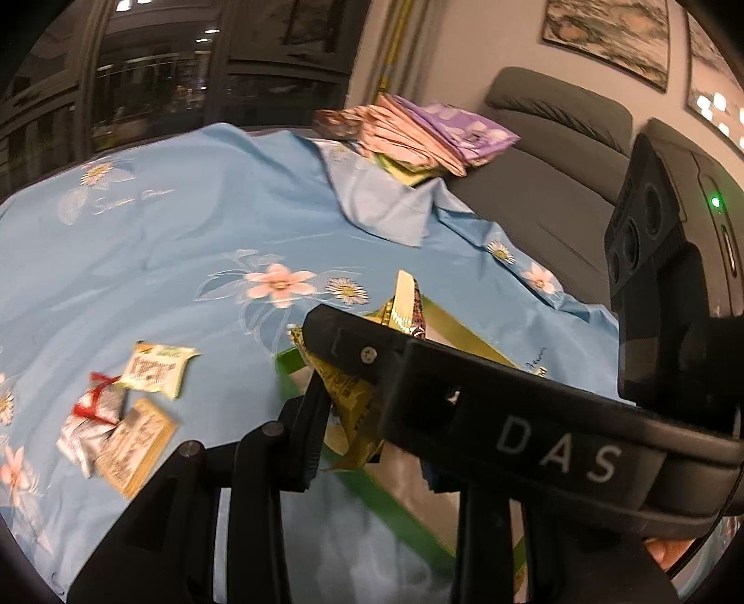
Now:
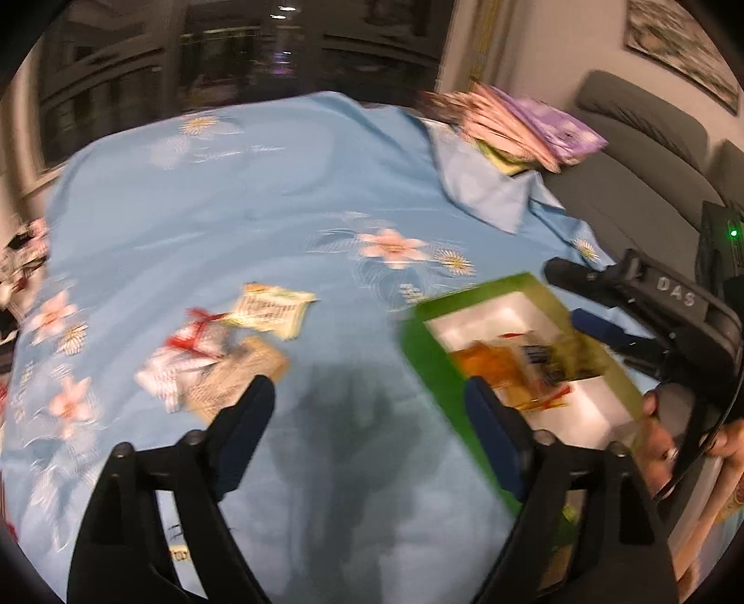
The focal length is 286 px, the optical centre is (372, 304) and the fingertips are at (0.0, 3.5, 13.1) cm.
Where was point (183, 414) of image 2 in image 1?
[97, 479]
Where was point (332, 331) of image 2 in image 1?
[214, 386]
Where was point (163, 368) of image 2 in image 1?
[73, 436]
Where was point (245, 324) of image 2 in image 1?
[136, 386]
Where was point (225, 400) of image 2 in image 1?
[125, 464]
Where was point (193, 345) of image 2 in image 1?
[94, 413]
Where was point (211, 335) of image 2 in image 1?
[107, 400]
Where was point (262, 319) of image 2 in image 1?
[146, 381]
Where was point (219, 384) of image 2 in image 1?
[119, 448]
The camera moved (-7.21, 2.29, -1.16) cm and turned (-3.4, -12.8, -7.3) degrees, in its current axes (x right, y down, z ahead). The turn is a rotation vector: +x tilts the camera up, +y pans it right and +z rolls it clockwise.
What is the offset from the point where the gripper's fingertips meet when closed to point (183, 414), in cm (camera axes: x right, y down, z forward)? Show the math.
In image 1: (97, 479)
Lens distortion: too large to triangulate
Depth ≈ 21.6 cm
Right of the camera ≈ -18.3 cm
Down from the camera ≈ 10.7 cm
Offset = (right, down, depth) - fingertips = (-18.3, 10.7, 21.6) - (0.0, 3.5, 13.1) = (-18.3, 7.2, 8.5) cm
If I closed now, would that point be between the fingertips? no
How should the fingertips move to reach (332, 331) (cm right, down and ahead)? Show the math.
In image 1: (214, 386)
Lens distortion: too large to triangulate
Depth ≈ 31.7 cm
Right of the camera = (x - centre x) × depth / focal length = (332 - 372) × 31.7 / 286 = -4.4 cm
Down from the camera = (y - centre y) × depth / focal length = (331 - 304) × 31.7 / 286 = 3.0 cm
Offset = (right, down, depth) - fingertips = (-4.4, 3.0, 31.7) - (0.0, 3.5, 13.1) = (-4.4, -0.5, 18.6) cm
If I closed now, would that point be between the fingertips? no
